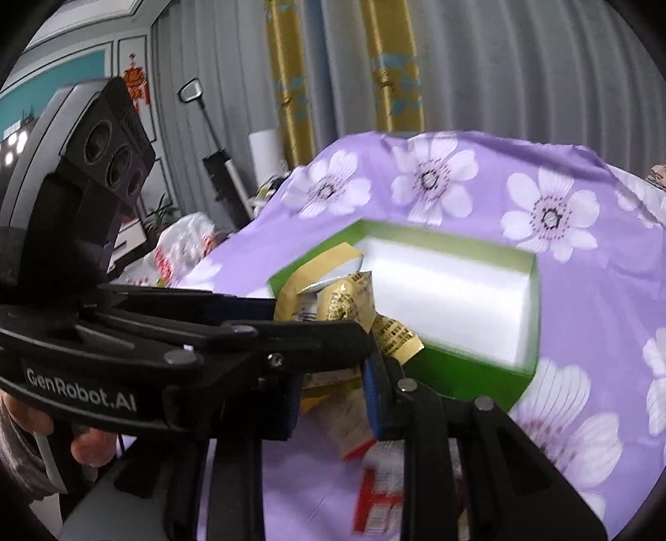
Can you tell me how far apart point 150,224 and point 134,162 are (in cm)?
231.1

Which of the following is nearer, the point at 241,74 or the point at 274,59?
the point at 274,59

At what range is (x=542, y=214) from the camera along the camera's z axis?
39.0 centimetres

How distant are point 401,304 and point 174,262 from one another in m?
0.74

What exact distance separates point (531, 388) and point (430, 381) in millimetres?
116

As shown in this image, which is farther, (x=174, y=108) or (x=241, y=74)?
(x=174, y=108)

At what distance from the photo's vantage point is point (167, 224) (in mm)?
1911

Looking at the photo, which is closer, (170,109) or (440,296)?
(440,296)

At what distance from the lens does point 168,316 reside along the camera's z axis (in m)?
0.11

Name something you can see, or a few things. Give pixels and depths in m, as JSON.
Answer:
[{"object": "gold packet", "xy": [346, 299], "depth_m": 0.108}, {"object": "green box", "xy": [458, 374], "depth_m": 0.163}, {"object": "plastic bag", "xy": [183, 246], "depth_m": 0.752}]

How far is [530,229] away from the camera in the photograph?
409mm

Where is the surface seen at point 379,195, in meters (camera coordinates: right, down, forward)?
(0.115, -0.197, 0.629)

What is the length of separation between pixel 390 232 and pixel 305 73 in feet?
3.37

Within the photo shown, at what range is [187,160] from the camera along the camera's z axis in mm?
1685

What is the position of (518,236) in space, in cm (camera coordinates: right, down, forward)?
(37.9, -7.3, 42.2)

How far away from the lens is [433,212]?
1.821 ft

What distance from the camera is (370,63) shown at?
0.81m

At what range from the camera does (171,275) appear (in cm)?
72.3
